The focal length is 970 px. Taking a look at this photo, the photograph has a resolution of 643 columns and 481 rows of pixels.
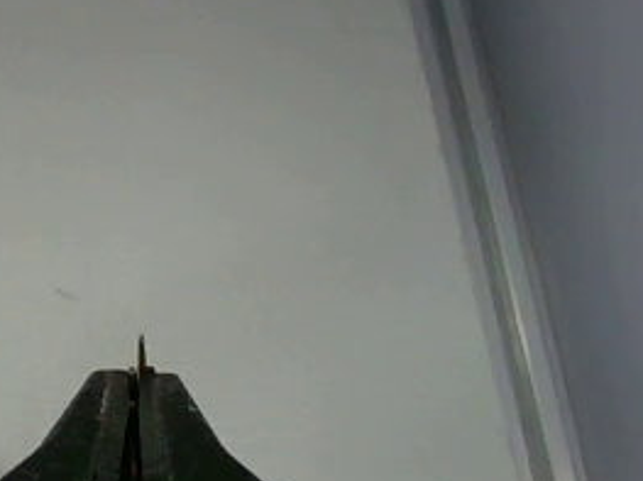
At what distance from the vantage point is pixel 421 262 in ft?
1.459

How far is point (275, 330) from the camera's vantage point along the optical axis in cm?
41.5

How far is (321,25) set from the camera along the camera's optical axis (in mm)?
473

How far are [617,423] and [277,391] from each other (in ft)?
0.494

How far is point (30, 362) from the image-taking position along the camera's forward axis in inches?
15.11

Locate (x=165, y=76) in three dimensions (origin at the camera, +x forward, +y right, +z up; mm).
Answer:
(443, -72, 76)

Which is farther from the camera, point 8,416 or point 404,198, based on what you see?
point 404,198

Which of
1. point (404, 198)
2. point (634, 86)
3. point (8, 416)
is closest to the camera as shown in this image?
point (8, 416)

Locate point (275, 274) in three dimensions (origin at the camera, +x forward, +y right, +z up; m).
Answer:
(0.424, -0.021, -0.015)

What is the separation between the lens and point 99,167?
42.0 centimetres

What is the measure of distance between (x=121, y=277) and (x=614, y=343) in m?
0.214

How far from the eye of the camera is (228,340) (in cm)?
40.8

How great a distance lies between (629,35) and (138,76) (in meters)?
0.205

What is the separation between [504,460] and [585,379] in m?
0.063

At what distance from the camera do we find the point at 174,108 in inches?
17.27

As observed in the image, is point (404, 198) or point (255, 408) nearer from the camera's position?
point (255, 408)

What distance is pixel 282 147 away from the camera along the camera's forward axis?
0.446m

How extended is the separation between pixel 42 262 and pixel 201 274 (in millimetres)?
69

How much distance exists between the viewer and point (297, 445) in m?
0.401

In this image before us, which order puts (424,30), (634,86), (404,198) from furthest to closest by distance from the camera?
(424,30), (404,198), (634,86)

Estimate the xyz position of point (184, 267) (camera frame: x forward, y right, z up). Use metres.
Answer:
(0.414, -0.059, -0.012)

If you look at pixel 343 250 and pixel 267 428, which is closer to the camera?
pixel 267 428

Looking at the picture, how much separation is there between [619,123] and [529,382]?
0.124 meters
